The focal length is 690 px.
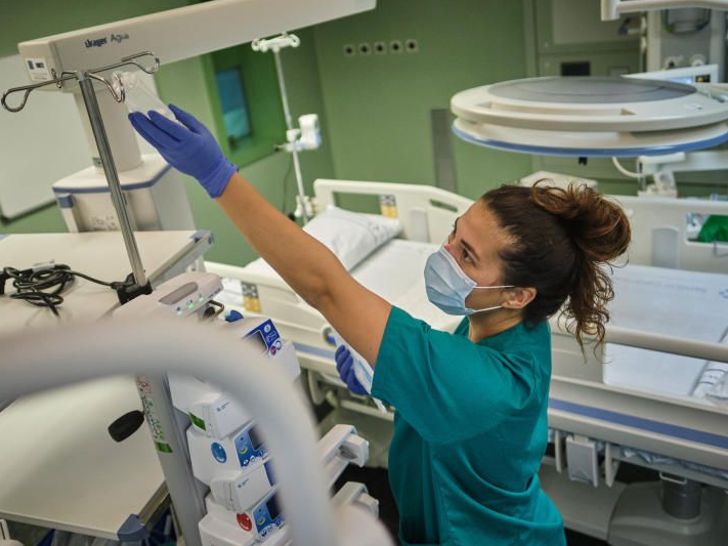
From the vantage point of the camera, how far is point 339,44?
4801mm

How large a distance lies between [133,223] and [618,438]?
1552mm

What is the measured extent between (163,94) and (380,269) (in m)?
1.68

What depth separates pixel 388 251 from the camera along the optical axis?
10.8ft

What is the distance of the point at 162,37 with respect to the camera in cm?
146

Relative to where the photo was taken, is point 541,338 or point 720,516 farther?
point 720,516

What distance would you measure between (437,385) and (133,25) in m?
0.95

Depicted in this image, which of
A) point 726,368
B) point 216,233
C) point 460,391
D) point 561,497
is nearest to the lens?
point 460,391

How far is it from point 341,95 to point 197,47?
3.49 metres

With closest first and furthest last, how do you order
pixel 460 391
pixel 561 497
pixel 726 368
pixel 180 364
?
pixel 180 364 → pixel 460 391 → pixel 726 368 → pixel 561 497

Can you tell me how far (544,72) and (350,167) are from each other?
5.33 feet

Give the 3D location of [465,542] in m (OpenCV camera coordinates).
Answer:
(0.20, 0.55, 1.44)

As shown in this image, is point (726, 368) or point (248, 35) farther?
point (726, 368)

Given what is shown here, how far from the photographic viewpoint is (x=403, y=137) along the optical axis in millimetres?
4833

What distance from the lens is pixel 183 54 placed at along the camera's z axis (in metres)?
1.54

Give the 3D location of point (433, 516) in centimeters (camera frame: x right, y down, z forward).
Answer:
(14, 51, 148)

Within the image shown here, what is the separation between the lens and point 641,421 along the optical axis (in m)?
2.11

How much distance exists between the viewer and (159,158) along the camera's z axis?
170 centimetres

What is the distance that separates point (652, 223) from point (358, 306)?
2.12 metres

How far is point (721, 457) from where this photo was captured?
200 cm

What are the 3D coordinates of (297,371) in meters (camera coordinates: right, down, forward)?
(-0.14, 0.21, 1.47)

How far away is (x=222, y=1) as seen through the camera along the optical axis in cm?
159

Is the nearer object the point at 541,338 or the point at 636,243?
the point at 541,338
